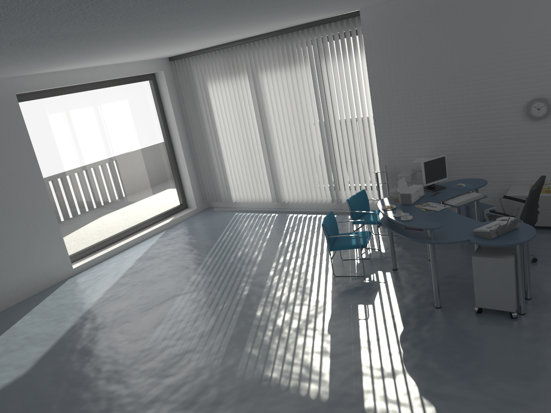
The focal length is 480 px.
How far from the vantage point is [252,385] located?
423cm

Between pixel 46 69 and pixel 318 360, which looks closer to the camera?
pixel 318 360

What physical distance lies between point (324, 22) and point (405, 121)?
78.6 inches

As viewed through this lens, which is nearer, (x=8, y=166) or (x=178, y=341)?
(x=178, y=341)

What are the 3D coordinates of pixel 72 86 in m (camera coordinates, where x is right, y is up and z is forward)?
(-3.44, 2.04, 8.11)

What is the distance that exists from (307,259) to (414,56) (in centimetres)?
326

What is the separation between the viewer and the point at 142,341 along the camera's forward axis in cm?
534

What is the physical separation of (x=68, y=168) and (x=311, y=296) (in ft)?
16.4

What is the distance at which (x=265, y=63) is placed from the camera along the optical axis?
27.2 feet

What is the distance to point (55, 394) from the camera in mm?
4657

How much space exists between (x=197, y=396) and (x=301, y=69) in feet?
18.2

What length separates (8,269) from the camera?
7032 millimetres

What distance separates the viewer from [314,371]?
426cm

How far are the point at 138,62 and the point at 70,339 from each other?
532 centimetres

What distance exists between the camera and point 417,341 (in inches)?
173

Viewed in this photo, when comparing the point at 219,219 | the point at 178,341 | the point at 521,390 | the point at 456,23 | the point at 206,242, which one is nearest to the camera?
the point at 521,390

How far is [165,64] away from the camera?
942cm

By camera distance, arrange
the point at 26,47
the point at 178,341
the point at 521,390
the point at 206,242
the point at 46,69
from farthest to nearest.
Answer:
1. the point at 206,242
2. the point at 46,69
3. the point at 178,341
4. the point at 26,47
5. the point at 521,390

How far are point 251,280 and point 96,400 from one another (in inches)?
98.2

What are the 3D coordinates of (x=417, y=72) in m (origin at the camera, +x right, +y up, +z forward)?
(2.04, 1.92, 6.85)

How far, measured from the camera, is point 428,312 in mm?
4837

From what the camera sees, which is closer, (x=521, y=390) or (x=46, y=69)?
(x=521, y=390)

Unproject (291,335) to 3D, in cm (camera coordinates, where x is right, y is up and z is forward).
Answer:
(16, -132, 489)
